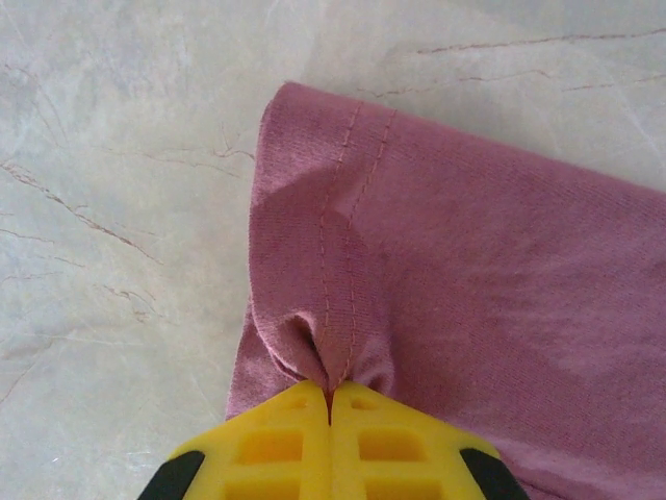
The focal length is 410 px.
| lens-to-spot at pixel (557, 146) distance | 8 centimetres |
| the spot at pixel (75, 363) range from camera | 12 centimetres |
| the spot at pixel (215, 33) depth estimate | 8 centimetres |
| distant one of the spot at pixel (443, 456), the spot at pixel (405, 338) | the spot at pixel (405, 338) |
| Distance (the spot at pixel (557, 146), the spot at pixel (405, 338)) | 5 centimetres |
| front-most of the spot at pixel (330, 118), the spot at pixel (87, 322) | the spot at pixel (330, 118) |
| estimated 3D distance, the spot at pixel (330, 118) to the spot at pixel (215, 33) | 3 centimetres |
